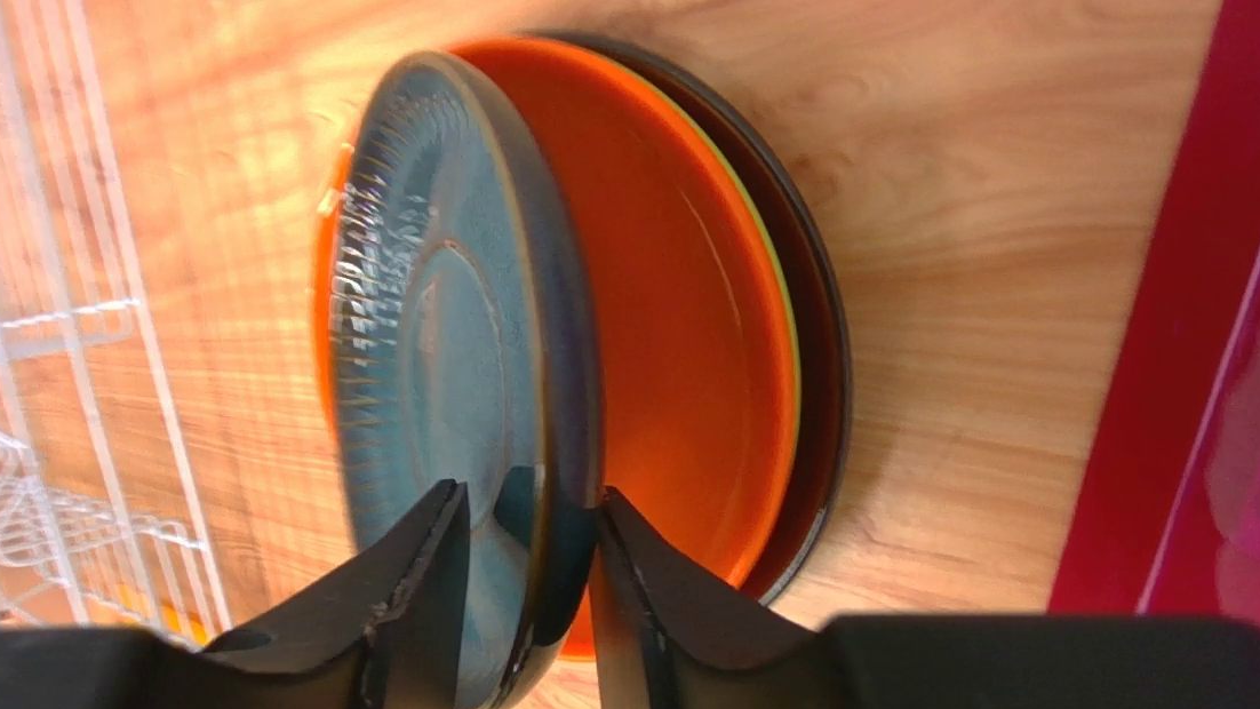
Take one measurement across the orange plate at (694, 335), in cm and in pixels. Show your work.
Actual span ≈ 11.8 cm
Opposite edges: (575, 47), (756, 558)
Span in the image = sqrt((756 - 575)^2 + (558 - 47)^2) = 542 px
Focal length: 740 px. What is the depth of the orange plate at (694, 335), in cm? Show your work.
Depth = focal length * actual span / span in the image = 740 * 11.8 / 542 = 16.1 cm
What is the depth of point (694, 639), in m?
0.07
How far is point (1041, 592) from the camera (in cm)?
14.6
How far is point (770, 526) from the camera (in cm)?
15.9
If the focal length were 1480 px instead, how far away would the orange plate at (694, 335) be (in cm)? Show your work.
Depth = focal length * actual span / span in the image = 1480 * 11.8 / 542 = 32.2 cm
